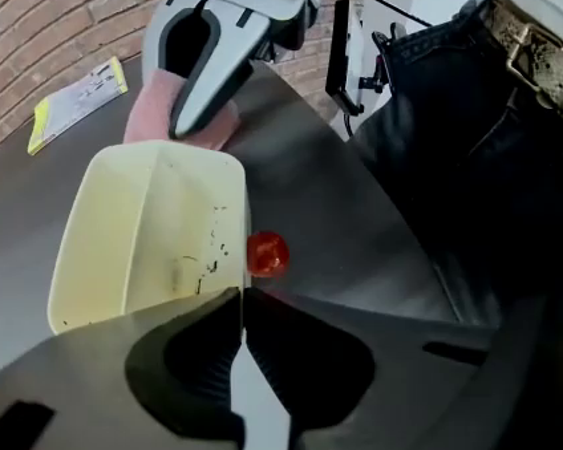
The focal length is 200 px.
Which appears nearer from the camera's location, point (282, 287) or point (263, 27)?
point (263, 27)

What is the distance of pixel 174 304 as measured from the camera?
7.9 cm

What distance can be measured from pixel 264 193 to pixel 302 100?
163 mm

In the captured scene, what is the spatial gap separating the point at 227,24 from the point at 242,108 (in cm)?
17.3

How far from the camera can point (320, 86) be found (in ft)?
2.412

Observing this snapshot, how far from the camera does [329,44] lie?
568 millimetres

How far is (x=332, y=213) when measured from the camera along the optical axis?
8.23 inches

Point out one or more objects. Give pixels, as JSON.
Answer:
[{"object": "box", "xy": [136, 239]}]

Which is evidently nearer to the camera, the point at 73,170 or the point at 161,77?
the point at 161,77

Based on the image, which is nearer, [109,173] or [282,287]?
[109,173]

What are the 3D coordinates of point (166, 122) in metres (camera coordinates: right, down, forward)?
(-0.079, -0.071, 0.113)

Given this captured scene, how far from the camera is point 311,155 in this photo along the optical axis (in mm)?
229

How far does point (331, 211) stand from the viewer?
0.209m

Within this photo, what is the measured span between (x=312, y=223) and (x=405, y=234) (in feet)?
0.333

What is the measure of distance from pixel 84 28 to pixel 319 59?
76.4 cm

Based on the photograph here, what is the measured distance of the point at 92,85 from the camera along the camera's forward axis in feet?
0.835

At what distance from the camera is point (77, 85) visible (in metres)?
0.253

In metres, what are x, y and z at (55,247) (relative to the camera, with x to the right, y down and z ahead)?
(-0.296, 0.047, 0.167)
